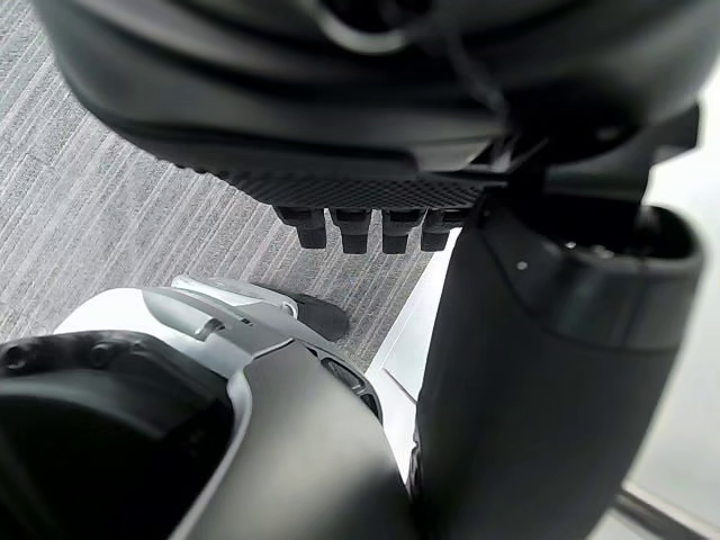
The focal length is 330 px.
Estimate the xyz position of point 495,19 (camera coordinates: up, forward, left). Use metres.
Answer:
(0.032, 0.040, -0.014)

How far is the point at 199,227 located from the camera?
58.7cm

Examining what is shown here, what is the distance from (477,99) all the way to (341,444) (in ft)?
0.238

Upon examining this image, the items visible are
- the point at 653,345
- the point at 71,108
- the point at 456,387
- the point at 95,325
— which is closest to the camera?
the point at 653,345

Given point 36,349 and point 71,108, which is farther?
point 71,108

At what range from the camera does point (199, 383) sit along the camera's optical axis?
0.264 feet

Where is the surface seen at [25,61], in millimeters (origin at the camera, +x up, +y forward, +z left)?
(395, 555, 611)

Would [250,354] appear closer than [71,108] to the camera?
Yes

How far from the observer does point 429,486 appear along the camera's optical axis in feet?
0.256

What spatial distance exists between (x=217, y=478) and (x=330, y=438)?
27 millimetres

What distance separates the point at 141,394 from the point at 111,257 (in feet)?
2.116

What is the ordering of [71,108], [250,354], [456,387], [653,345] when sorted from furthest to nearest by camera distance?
1. [71,108]
2. [250,354]
3. [456,387]
4. [653,345]

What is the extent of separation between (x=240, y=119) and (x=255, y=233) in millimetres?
588

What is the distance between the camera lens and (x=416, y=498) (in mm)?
85

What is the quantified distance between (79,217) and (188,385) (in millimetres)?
683

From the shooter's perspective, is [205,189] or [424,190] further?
[205,189]

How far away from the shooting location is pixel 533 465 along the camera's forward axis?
0.056 m

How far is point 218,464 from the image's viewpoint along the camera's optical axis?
6.1cm

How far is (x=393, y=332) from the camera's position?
0.614 metres

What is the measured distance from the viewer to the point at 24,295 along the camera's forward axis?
0.568 metres

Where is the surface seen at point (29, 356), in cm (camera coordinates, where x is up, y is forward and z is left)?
(-1.6, 7.9, 8.3)

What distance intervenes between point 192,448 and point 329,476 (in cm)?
2.8

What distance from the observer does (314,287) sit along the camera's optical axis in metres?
0.616
